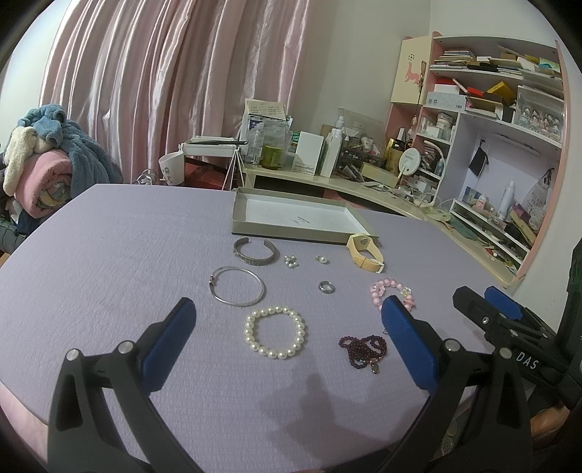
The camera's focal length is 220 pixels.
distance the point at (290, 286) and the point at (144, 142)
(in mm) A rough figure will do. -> I get 1143 mm.
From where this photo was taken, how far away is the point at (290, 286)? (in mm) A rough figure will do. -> 300 mm from the camera.
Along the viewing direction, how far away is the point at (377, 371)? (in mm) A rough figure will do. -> 198 mm or so.
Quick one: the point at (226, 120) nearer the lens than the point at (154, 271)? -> nope
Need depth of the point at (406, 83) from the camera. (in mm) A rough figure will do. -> Estimated at 1031 mm.
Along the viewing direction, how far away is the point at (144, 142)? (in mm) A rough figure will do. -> Roughly 924 mm.
